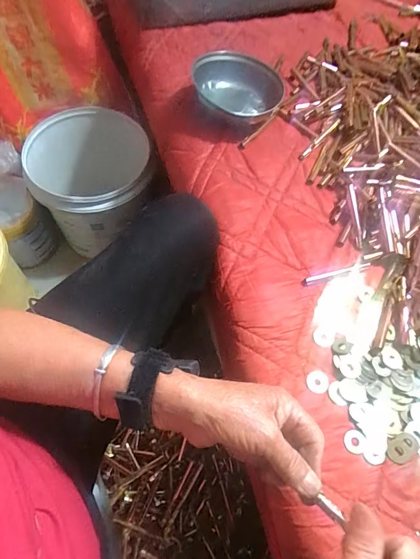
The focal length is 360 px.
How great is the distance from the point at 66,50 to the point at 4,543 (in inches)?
32.60

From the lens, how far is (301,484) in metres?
0.270

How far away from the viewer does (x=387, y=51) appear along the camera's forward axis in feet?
2.214

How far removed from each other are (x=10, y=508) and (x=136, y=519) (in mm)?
397

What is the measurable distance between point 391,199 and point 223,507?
0.535 meters

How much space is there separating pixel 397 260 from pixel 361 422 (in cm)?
20.8

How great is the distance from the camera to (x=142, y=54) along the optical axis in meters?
0.646

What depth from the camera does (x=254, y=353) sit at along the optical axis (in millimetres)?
407

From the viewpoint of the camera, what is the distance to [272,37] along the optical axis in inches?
26.12

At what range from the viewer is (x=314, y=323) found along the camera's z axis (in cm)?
42.5

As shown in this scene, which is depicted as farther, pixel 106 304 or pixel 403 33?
pixel 403 33

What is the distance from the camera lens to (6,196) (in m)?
0.840

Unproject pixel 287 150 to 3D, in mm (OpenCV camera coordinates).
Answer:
(118, -196, 549)

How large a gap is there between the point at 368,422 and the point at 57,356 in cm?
31.4

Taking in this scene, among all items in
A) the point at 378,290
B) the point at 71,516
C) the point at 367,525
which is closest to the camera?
the point at 367,525

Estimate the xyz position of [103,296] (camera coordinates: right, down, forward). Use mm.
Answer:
(-120, 19, 402)

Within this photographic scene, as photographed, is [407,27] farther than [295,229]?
Yes

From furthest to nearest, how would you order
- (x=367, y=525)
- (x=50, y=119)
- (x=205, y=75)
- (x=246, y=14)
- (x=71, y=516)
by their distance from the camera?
1. (x=50, y=119)
2. (x=246, y=14)
3. (x=205, y=75)
4. (x=71, y=516)
5. (x=367, y=525)

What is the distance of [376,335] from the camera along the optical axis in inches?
16.61

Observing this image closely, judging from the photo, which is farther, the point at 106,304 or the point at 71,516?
the point at 106,304

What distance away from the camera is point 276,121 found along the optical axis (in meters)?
0.564

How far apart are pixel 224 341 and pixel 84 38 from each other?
2.301ft

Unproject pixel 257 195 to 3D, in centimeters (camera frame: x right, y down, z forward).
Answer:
(6.7, -11.9, 50.8)
